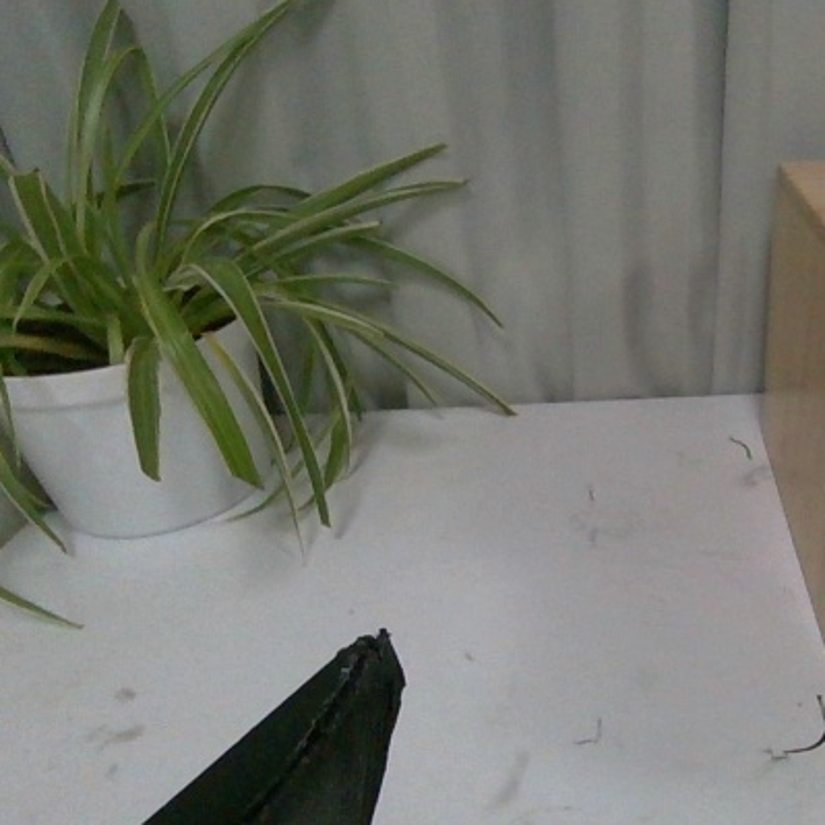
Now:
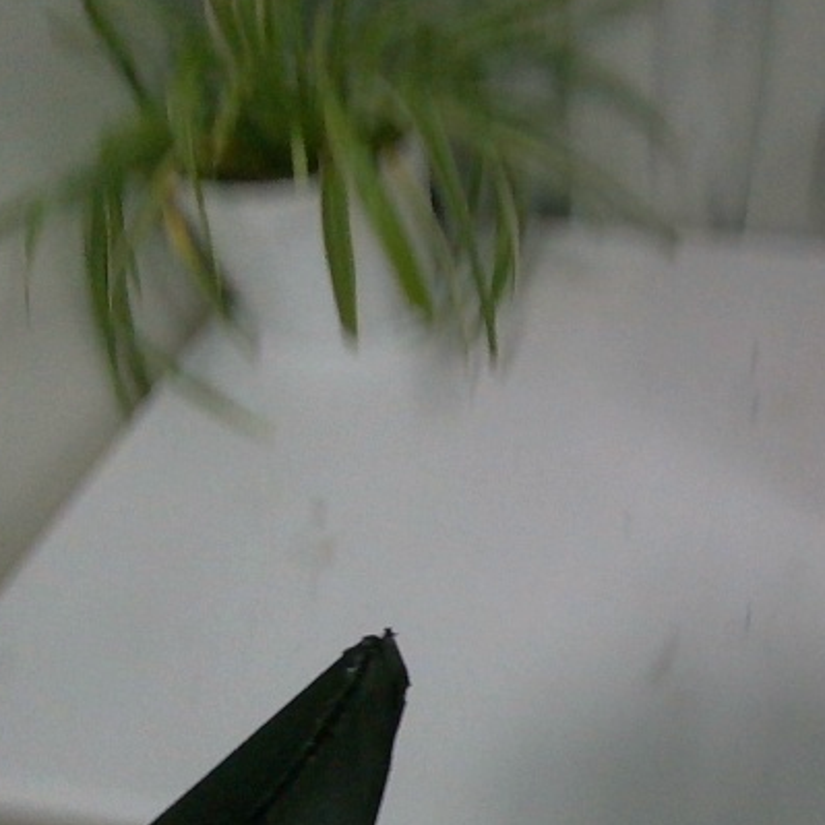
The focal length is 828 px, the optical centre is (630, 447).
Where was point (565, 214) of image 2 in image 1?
[402, 405]
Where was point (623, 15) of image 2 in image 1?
[431, 209]
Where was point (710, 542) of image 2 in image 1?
[555, 664]
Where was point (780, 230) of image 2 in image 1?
[605, 390]
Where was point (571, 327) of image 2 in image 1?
[408, 492]
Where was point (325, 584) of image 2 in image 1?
[128, 766]
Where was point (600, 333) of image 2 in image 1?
[438, 494]
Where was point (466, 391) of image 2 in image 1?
[298, 560]
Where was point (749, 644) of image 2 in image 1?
[602, 753]
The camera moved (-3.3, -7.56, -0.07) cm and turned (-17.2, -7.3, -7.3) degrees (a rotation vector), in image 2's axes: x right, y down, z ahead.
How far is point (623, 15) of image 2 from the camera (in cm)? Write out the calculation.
Match in image 1: (431, 209)
Lens distortion: small
Corrected for the turn = (431, 209) rotated by (17.2, 7.3, 7.3) degrees = (572, -107)
Disparity in y = -107 - 15 = -122 px
Pixels from centre = -107 - 447 = -554 px
Depth = (focal length * move down - pixels from centre * move ahead) / disparity = (828 * (-7.56) - (-554) * (-0.07)) / (-122) = (-6259.68 - 38.78) / (-122) = -6298.46 / (-122) = 51.6 cm
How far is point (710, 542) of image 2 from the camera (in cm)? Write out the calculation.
Match in image 1: (555, 664)
Lens distortion: small
Corrected for the turn = (555, 664) rotated by (17.2, 7.3, 7.3) degrees = (651, 406)
Disparity in y = 406 - 542 = -136 px
Pixels from centre = 406 - 447 = -41 px
Depth = (focal length * move down - pixels from centre * move ahead) / disparity = (828 * (-7.56) - (-41) * (-0.07)) / (-136) = (-6259.68 - 2.87) / (-136) = -6262.55 / (-136) = 46.0 cm
